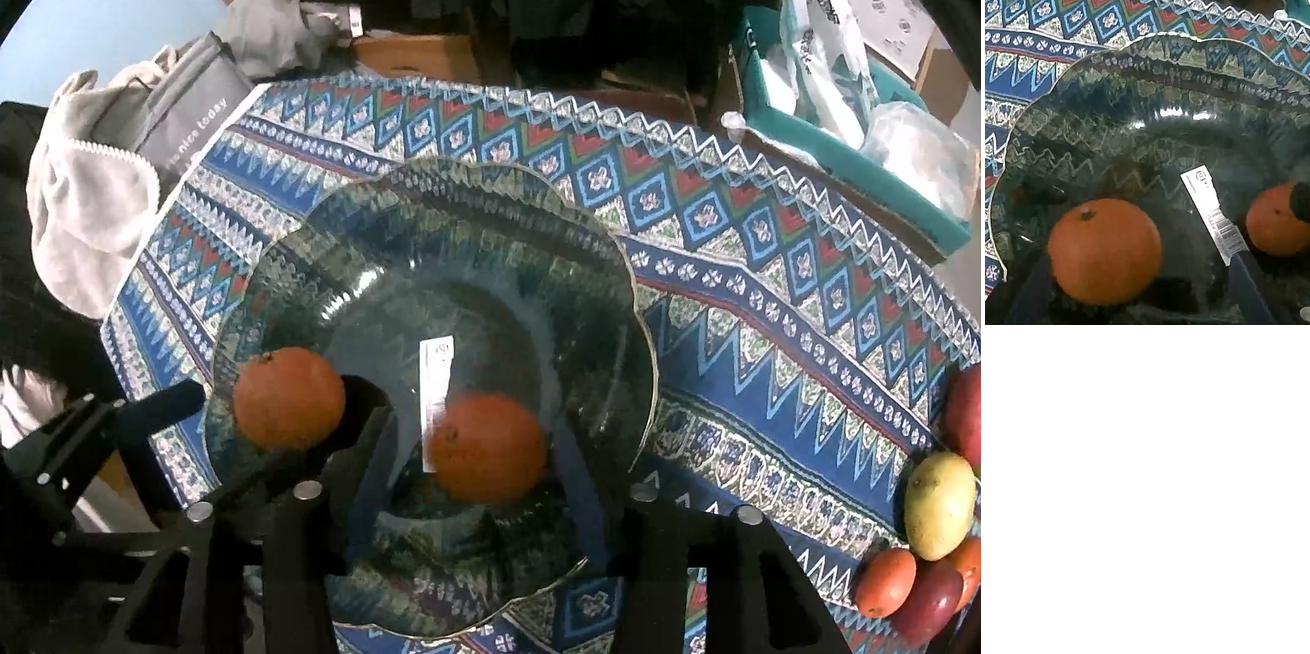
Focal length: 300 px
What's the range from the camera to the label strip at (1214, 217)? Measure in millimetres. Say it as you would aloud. two hundred six millimetres
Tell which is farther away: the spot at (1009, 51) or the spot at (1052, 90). the spot at (1009, 51)
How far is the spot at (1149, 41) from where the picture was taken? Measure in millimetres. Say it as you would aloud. two hundred twenty millimetres
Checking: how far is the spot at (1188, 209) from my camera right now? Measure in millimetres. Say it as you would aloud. two hundred nine millimetres
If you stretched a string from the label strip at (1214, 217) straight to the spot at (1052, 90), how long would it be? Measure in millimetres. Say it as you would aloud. one hundred forty-seven millimetres
